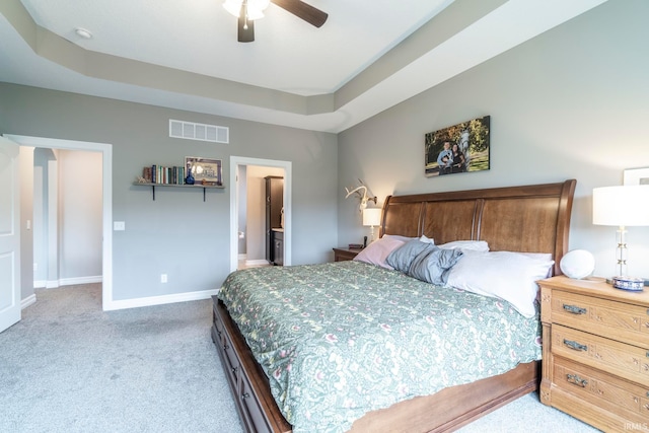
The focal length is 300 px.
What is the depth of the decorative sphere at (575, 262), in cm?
195.7
